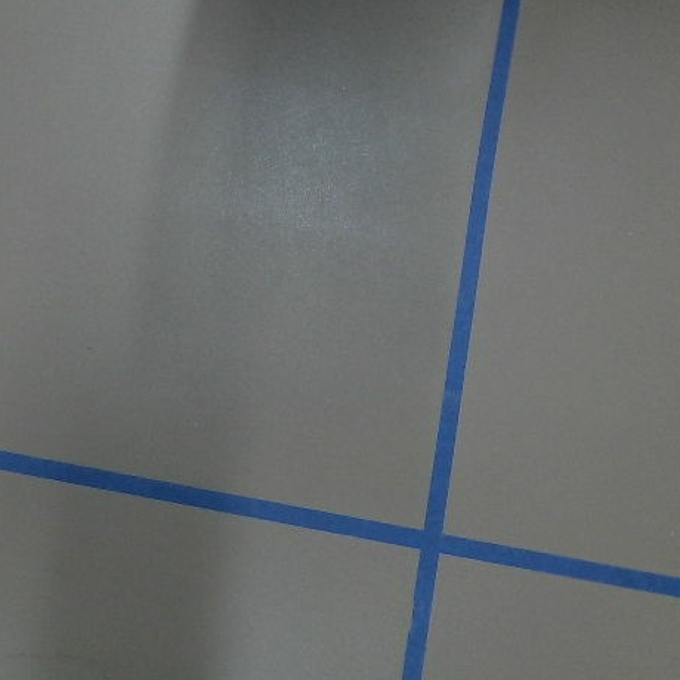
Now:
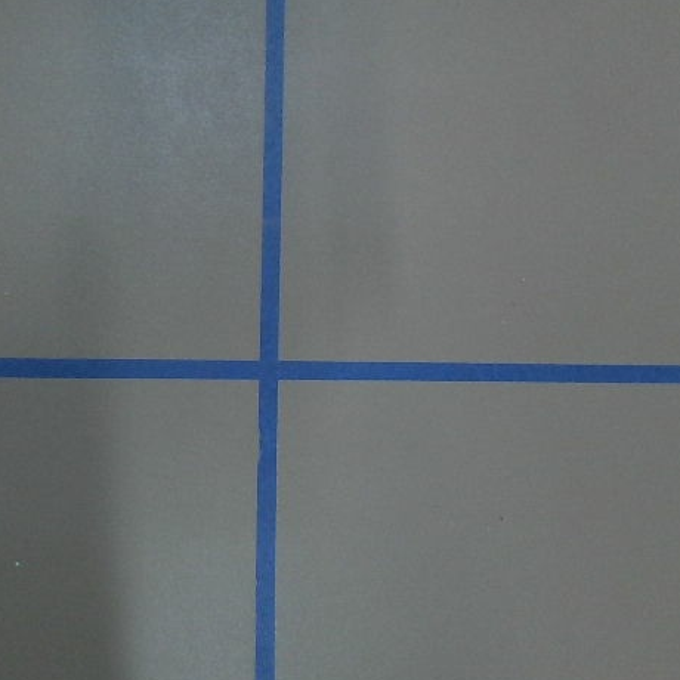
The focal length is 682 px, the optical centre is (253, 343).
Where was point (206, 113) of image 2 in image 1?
[403, 282]
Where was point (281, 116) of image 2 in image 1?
[474, 296]
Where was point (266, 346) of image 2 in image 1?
[432, 517]
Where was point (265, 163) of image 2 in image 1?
[453, 338]
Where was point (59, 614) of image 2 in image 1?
out of view
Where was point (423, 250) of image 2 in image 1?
[598, 447]
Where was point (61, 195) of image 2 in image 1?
[257, 339]
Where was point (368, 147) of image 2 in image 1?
[555, 337]
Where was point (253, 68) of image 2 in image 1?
[453, 248]
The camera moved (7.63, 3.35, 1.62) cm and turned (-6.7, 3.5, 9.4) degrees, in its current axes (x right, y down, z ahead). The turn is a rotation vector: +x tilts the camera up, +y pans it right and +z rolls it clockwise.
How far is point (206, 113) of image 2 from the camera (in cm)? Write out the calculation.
Same point in image 1: (403, 282)
Lens distortion: small
Corrected for the turn = (403, 282) rotated by (6.7, -3.5, -9.4) degrees = (344, 181)
Shift in x = 344 - 206 = 138 px
Pixels from centre = 344 - 253 = 91 px
Depth = (focal length · move right - pixels from centre · move ahead) / shift = (682 · 7.63 - 91 · 1.62) / 138 = (5203.66 - 147.42) / 138 = 5056.24 / 138 = 36.6 cm
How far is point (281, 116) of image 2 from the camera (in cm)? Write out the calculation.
Same point in image 1: (474, 296)
Lens distortion: small
Corrected for the turn = (474, 296) rotated by (6.7, -3.5, -9.4) degrees = (415, 184)
Shift in x = 415 - 281 = 134 px
Pixels from centre = 415 - 253 = 162 px
Depth = (focal length · move right - pixels from centre · move ahead) / shift = (682 · 7.63 - 162 · 1.62) / 134 = (5203.66 - 262.44) / 134 = 4941.22 / 134 = 36.9 cm
